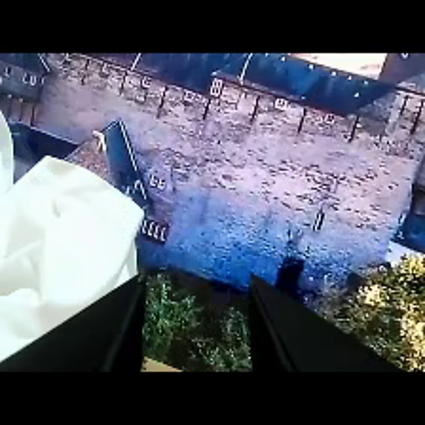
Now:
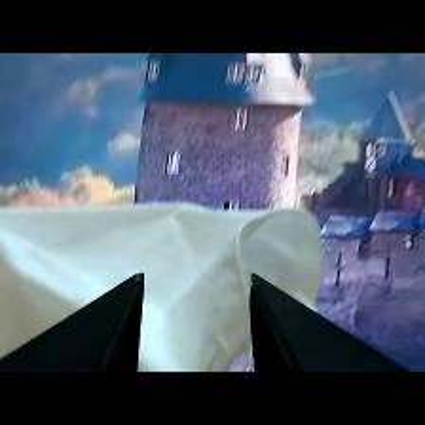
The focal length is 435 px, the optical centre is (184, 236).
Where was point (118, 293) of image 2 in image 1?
on the gripper
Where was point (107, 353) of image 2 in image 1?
on the gripper
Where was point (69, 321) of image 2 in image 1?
on the gripper
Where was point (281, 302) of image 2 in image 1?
on the gripper
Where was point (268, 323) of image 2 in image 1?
on the gripper
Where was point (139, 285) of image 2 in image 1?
on the gripper
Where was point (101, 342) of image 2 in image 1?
on the gripper
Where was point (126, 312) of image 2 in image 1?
on the gripper
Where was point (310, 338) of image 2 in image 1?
on the gripper
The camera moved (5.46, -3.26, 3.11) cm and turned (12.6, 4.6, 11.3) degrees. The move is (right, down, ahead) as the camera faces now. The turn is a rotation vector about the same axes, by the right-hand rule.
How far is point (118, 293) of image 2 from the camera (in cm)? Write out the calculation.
In image 1: it moves with the camera, so can't triangulate
Estimated depth ≈ 14.4 cm
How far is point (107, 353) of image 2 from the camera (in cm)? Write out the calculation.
In image 1: it moves with the camera, so can't triangulate
Estimated depth ≈ 11.7 cm
